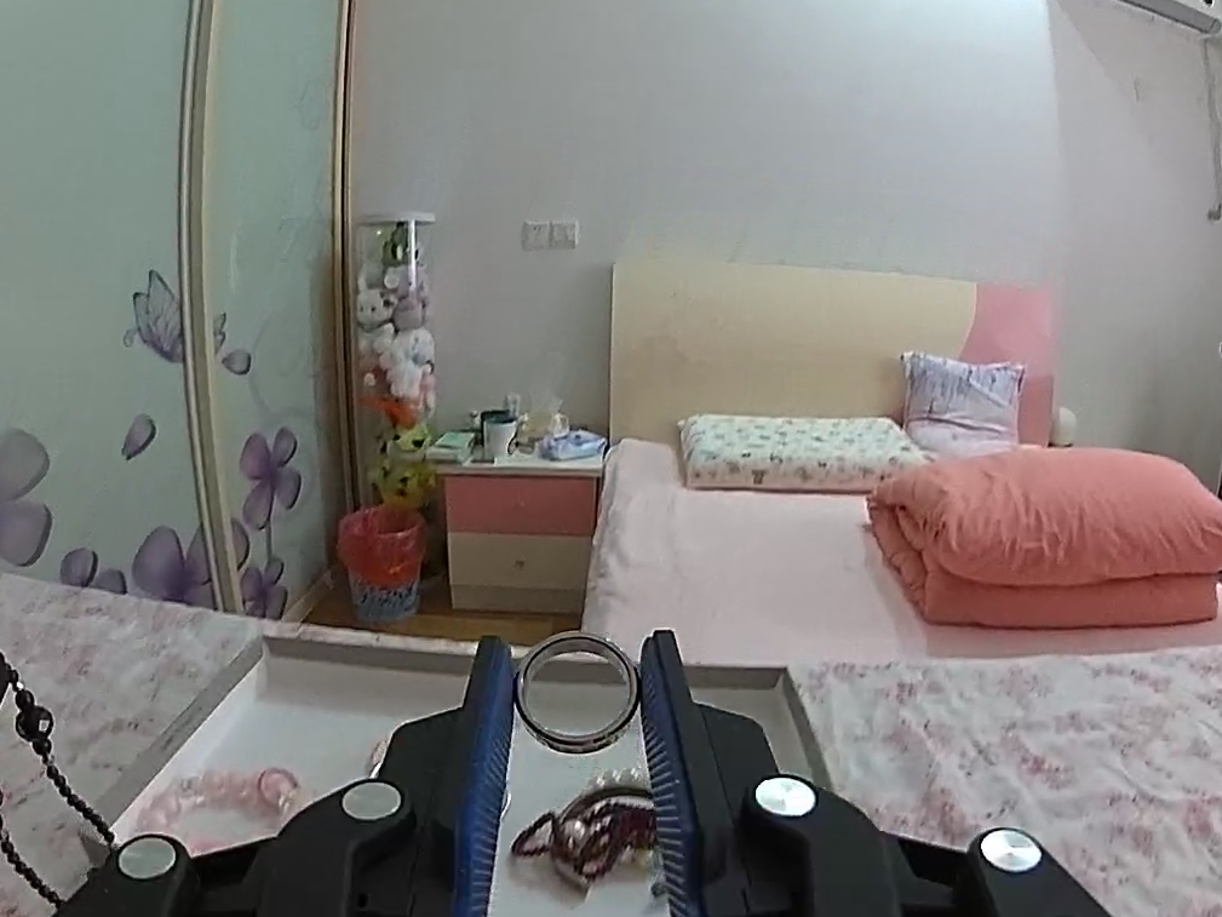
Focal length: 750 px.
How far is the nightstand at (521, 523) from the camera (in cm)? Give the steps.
Real size ≈ 46.3 cm
Edges: (521, 455), (523, 610)
Size in the image = sqrt((523 - 521)^2 + (610 - 455)^2) = 155 px
Depth = focal length * real size / size in the image = 750 * 46.3 / 155 = 224.0 cm
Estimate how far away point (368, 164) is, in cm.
225.8
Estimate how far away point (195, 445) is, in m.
1.582
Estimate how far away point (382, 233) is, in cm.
217.4
